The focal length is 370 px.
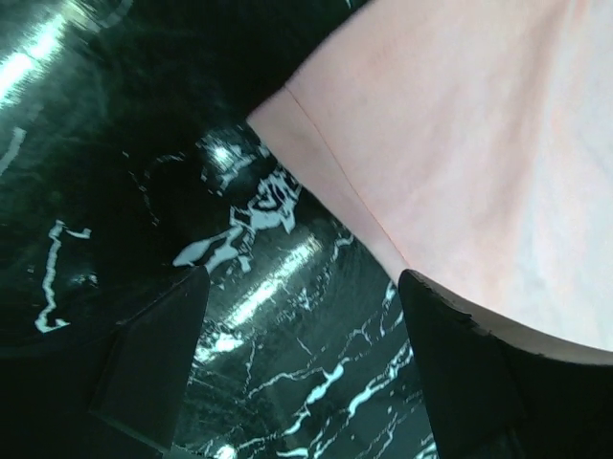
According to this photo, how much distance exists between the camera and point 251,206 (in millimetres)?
153

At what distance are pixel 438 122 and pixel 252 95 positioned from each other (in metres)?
0.088

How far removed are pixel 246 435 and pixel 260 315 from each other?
3.11 inches

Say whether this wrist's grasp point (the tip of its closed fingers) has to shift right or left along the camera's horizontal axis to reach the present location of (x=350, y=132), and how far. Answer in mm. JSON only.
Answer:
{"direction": "right", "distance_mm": 20}

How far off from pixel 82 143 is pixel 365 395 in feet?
0.662

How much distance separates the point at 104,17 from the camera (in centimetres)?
11.1

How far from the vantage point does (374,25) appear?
143 mm

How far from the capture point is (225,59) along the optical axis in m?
0.128

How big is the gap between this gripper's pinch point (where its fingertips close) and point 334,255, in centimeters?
3.4

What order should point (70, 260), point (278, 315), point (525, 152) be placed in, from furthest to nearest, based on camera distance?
point (525, 152)
point (278, 315)
point (70, 260)

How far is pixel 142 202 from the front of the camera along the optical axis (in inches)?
5.34

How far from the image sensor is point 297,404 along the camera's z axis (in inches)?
8.23

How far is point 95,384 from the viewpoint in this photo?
0.234 ft

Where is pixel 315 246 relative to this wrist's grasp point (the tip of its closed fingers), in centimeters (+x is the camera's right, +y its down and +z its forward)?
(0.5, -1.3, 2.3)

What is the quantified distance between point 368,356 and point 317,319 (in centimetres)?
4.8

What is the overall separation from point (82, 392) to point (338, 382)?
16.9 centimetres

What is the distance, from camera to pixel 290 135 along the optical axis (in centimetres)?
14.7

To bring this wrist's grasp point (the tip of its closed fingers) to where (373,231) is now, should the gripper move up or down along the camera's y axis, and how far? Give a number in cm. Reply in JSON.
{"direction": "up", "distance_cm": 2.0}

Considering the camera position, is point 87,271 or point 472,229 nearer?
point 87,271

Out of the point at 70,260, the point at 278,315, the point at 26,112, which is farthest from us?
the point at 278,315

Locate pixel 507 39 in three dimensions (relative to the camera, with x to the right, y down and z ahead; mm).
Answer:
(91, -89, 169)

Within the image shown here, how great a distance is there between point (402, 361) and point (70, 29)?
22.6 cm

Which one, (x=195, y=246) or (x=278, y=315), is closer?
(x=195, y=246)

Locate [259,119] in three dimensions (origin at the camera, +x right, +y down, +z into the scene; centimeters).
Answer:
(-1.8, -4.3, 14.1)

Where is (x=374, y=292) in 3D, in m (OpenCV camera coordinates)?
(0.036, 0.031, 0.199)

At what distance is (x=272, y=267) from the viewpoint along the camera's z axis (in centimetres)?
16.8

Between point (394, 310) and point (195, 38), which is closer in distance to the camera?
point (195, 38)
